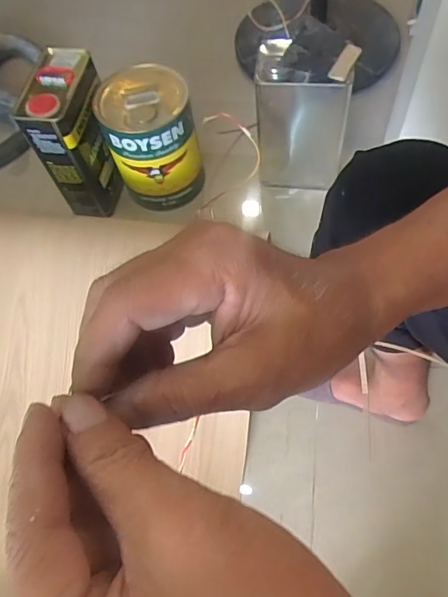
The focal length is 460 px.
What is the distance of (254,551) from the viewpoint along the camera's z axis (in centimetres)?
12.6

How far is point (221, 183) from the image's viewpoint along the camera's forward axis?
1064mm

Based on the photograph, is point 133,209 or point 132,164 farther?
point 133,209

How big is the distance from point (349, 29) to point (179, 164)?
65.1 cm

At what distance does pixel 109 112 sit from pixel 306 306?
2.420 ft

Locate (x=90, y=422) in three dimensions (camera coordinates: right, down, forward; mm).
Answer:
(-45, 42, 157)

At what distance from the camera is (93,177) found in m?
0.880

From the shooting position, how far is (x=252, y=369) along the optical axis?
17.7 cm

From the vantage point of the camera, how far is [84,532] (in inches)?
6.07

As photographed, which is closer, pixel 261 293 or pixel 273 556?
pixel 273 556

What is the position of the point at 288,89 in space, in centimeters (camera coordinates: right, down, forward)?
(10.5, -33.9, 75.8)

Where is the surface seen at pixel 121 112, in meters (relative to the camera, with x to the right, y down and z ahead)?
(-0.175, -0.319, 0.813)

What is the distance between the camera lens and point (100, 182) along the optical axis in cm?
89.6

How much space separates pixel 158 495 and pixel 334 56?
772mm

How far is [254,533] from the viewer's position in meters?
0.131

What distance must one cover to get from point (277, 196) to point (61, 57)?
0.470 m

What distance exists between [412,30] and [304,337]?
902 mm

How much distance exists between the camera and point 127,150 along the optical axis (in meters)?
0.826

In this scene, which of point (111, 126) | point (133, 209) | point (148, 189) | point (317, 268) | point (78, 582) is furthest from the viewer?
point (133, 209)

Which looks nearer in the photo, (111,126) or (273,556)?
(273,556)

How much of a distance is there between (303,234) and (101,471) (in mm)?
895

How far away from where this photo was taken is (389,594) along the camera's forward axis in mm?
615

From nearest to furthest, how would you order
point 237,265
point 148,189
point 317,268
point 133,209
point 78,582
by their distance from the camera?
point 78,582 < point 237,265 < point 317,268 < point 148,189 < point 133,209
